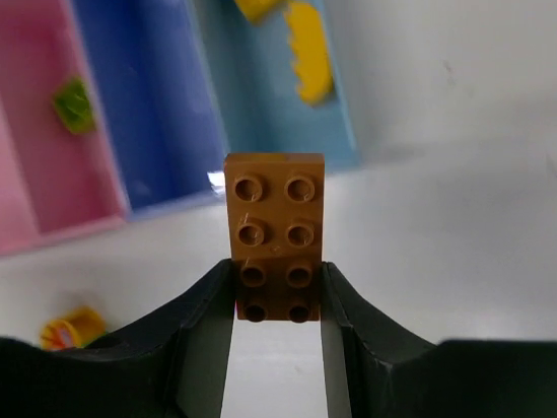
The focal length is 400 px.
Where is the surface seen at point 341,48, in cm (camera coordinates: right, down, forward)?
(4.4, -11.2, 27.8)

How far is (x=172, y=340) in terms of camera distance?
0.254ft

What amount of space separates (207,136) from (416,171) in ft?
0.511

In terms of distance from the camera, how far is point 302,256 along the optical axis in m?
0.134

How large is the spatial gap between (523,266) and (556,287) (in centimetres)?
2.6

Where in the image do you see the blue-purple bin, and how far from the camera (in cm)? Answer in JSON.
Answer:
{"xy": [147, 112], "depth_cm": 30.2}

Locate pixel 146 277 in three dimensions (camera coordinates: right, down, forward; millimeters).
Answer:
(-110, 57, 335)

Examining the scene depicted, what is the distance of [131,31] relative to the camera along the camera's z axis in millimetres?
305

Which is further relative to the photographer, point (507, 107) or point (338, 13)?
point (338, 13)

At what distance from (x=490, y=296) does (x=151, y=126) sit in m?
0.275

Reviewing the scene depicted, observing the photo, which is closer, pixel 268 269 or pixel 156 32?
pixel 268 269

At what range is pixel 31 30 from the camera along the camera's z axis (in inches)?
12.29

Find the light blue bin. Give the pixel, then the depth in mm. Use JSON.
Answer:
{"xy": [255, 91], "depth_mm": 294}

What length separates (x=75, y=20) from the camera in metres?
0.251

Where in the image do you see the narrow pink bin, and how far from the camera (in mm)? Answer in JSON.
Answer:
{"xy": [20, 172], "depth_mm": 273}

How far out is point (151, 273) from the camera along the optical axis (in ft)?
1.094

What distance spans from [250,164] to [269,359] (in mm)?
235

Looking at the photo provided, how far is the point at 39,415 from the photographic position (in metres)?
0.041

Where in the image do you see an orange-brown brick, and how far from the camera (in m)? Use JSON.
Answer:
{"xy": [275, 217], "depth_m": 0.129}

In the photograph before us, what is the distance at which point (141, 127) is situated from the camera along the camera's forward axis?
0.290m

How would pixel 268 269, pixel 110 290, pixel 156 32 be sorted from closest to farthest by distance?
pixel 268 269, pixel 156 32, pixel 110 290
